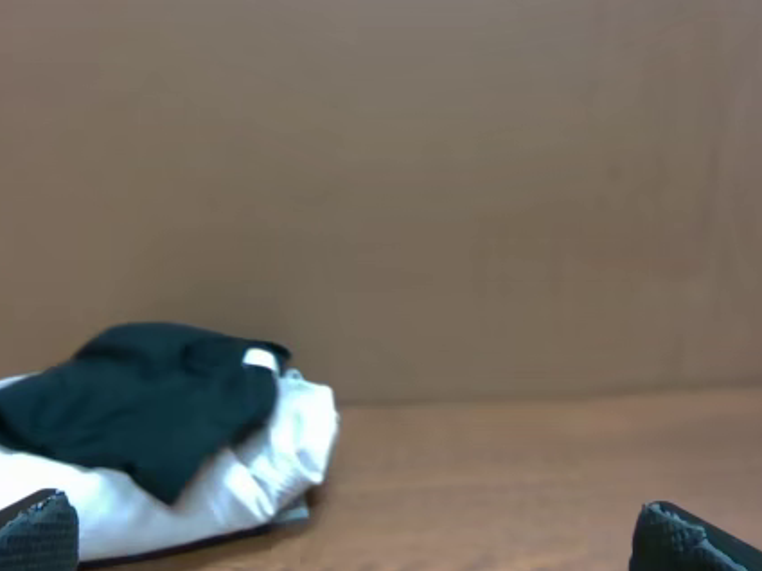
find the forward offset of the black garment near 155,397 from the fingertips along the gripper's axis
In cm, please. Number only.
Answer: 30.8
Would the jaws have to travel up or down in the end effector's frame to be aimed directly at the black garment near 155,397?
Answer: down
